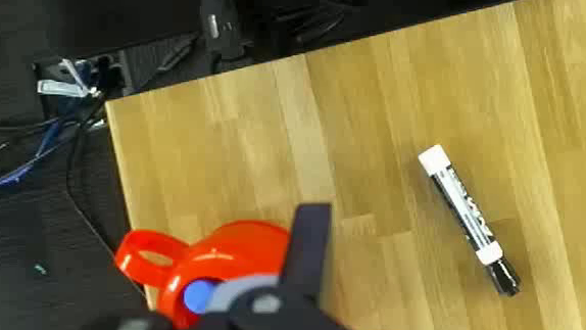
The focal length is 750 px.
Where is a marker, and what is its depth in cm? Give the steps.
Position in the image: (435, 160)
Endpoints: (428, 149), (514, 293)
Apparent size = sqrt((514 - 428)^2 + (293 - 149)^2) = 168 px
Actual size: about 12.1 cm
Distance = focal length * actual size / apparent size = 750 * 12.1 / 168 = 54.0 cm
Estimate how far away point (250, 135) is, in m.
0.588
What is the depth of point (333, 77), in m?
0.571
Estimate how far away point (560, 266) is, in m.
0.545
